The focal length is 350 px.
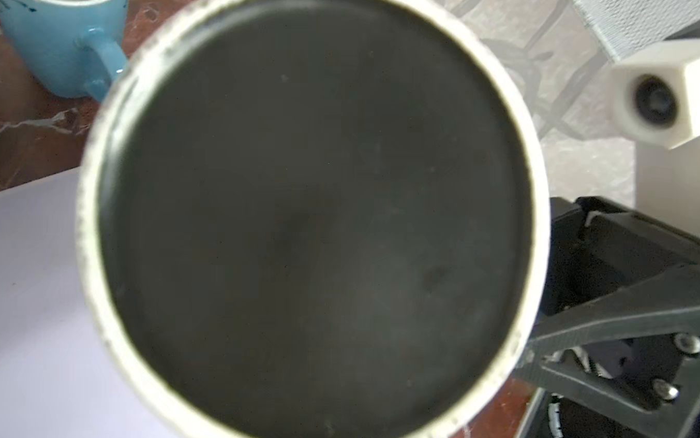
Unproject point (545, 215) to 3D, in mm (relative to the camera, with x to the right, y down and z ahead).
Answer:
(35, 0, 63)

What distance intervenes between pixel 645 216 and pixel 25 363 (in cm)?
36.2

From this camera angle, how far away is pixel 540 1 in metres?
0.557

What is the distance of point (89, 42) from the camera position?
220 mm

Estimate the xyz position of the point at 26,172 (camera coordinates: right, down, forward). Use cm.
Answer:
(-23.8, -3.2, 24.8)

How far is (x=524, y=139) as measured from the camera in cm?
6.3

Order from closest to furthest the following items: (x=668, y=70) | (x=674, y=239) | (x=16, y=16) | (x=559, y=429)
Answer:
(x=668, y=70)
(x=674, y=239)
(x=16, y=16)
(x=559, y=429)

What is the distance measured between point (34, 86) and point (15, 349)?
0.190 meters

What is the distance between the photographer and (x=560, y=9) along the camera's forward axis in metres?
0.545

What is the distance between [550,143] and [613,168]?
0.100m

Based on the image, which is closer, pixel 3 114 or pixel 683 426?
pixel 683 426

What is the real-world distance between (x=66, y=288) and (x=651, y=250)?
1.106ft

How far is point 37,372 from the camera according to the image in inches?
8.32

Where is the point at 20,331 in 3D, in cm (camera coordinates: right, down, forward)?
(-21.0, 6.7, 21.4)

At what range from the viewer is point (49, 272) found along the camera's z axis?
23.2 centimetres

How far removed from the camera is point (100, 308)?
52 mm

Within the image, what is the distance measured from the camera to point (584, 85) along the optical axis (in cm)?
56.1

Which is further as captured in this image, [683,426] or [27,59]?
[27,59]

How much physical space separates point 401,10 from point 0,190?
1.014 feet

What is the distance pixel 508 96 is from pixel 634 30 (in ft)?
1.940

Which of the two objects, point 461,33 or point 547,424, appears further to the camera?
point 547,424

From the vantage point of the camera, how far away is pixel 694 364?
0.427 ft

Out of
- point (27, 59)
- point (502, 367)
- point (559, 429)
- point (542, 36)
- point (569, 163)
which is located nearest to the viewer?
point (502, 367)
